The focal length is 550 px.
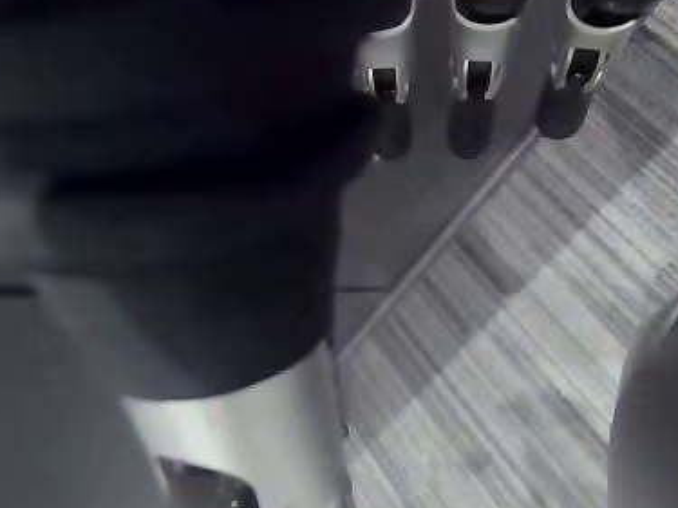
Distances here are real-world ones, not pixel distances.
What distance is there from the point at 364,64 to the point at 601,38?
58mm

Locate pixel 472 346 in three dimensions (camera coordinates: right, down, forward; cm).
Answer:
(16.6, 11.4, 65.6)

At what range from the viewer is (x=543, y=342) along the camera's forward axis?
0.603 m

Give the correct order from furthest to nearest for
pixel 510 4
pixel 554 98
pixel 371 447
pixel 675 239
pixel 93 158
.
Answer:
pixel 371 447 → pixel 675 239 → pixel 554 98 → pixel 510 4 → pixel 93 158

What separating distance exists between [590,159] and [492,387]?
0.286 meters

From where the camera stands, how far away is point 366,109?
6.6 centimetres

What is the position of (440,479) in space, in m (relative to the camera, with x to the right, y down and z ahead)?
(0.129, 0.287, 0.668)

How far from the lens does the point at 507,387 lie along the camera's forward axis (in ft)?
2.051

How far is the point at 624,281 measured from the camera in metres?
0.556

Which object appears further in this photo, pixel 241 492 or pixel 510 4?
pixel 510 4

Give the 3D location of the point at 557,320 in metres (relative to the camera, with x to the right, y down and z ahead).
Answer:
(0.249, 0.076, 0.595)

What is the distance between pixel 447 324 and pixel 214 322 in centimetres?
64.3

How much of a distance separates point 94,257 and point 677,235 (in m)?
0.603

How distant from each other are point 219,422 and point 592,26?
11.9cm

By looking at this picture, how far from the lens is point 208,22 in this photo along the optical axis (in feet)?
0.161

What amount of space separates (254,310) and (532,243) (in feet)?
2.000

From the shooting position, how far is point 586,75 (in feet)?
0.485

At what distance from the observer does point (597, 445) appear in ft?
1.836

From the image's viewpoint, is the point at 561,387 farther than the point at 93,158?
Yes

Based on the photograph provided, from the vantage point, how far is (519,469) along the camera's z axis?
60.8 centimetres

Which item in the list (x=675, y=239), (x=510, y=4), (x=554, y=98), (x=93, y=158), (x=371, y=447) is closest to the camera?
(x=93, y=158)

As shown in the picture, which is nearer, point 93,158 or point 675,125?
point 93,158

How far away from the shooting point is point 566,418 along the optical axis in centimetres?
58.1
